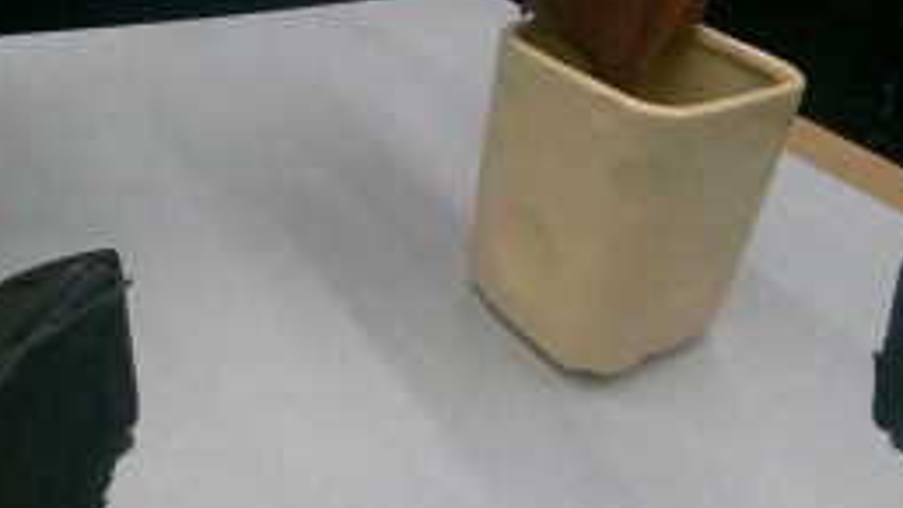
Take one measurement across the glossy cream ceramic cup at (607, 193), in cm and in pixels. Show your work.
Physical size: about 9.5 cm
Edges: (482, 173), (755, 218)
Apparent size = sqrt((755 - 482)^2 + (218 - 173)^2) = 277 px
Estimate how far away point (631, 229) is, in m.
0.230
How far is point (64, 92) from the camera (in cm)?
41.9
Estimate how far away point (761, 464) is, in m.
0.247
